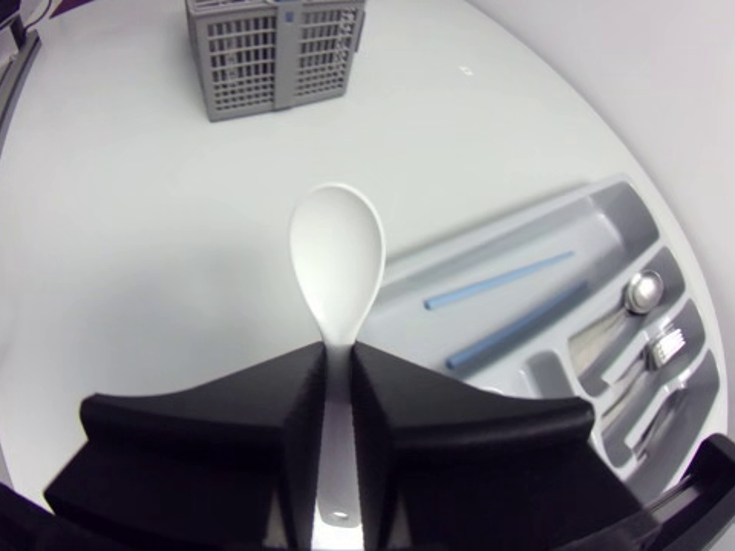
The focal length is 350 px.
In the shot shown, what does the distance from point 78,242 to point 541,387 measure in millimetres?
368

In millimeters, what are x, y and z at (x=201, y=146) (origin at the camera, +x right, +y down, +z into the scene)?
(-145, -113, 266)

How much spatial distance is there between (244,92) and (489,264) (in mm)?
254

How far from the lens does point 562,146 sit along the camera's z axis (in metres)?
0.386

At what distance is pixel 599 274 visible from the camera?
0.987 ft

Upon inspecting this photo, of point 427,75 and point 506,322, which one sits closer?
point 506,322

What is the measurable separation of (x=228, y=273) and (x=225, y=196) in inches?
2.61

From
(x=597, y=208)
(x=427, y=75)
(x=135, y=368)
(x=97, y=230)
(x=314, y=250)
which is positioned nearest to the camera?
(x=314, y=250)

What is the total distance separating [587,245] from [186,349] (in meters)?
0.375

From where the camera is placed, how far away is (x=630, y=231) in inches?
12.45

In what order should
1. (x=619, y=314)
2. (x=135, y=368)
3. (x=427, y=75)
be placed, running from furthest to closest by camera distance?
(x=427, y=75)
(x=619, y=314)
(x=135, y=368)

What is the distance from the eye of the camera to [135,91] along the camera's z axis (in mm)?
282

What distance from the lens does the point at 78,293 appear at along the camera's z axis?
19.2 cm

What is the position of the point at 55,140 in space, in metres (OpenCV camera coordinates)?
(-0.328, -0.140, 0.236)

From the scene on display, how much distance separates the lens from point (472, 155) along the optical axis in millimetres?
330

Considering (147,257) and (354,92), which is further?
(354,92)

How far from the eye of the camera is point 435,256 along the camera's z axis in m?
0.220

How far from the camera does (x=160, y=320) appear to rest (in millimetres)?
202

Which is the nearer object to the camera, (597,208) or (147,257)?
(147,257)

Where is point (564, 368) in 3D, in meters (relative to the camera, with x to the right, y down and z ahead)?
(0.131, 0.062, 0.200)

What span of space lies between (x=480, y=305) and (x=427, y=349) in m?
0.057

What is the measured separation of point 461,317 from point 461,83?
0.317 meters

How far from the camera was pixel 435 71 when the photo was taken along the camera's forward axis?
1.282 feet
